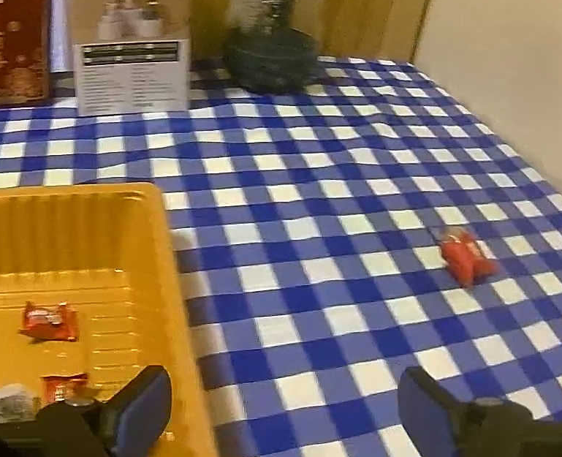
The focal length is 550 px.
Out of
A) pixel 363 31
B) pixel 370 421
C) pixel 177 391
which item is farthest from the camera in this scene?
pixel 363 31

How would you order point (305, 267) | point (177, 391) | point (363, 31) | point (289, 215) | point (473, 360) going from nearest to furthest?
point (177, 391)
point (473, 360)
point (305, 267)
point (289, 215)
point (363, 31)

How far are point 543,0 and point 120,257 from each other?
59.1 cm

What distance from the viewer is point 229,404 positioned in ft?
1.135

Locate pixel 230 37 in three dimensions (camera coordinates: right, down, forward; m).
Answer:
(-0.066, -0.249, 0.681)

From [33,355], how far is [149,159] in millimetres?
267

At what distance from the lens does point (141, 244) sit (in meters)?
0.401

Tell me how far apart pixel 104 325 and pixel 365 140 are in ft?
1.294

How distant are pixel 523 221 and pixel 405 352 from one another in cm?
26.0

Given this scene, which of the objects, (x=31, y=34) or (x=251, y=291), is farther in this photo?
(x=31, y=34)

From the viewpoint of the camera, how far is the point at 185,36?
0.586 meters

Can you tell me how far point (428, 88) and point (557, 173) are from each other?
0.262 m

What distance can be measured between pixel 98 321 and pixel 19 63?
0.370 m

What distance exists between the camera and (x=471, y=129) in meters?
0.721

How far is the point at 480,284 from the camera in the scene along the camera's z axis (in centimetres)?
47.1

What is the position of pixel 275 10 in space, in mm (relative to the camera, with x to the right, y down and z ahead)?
(-8, -269, 638)

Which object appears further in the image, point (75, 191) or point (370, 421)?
point (75, 191)

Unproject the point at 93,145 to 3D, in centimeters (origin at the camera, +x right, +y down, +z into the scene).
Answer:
(-20.4, -9.1, 56.7)

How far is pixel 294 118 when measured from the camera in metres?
0.670

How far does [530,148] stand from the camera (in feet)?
2.191

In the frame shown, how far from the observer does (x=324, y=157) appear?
605 millimetres

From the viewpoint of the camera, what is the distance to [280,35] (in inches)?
25.68

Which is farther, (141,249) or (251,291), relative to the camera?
(251,291)
